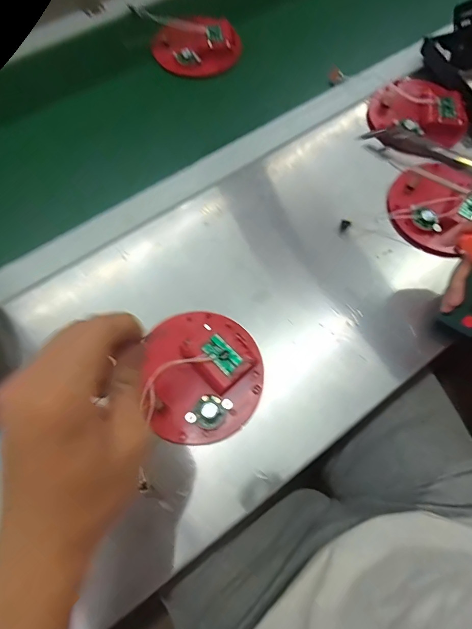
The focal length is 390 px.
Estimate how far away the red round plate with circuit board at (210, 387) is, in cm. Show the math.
Opposite edges: (203, 311), (203, 445)
Actual span ≈ 12.2 cm
Apparent span = 445 − 311 = 134 px
Depth = focal length × actual span / apparent span = 390 × 12.2 / 134 = 35.5 cm
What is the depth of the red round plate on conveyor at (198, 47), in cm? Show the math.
Opposite edges: (150, 47), (242, 47)
Actual span ≈ 13.1 cm
Apparent span = 242 − 150 = 92 px
Depth = focal length × actual span / apparent span = 390 × 13.1 / 92 = 55.5 cm
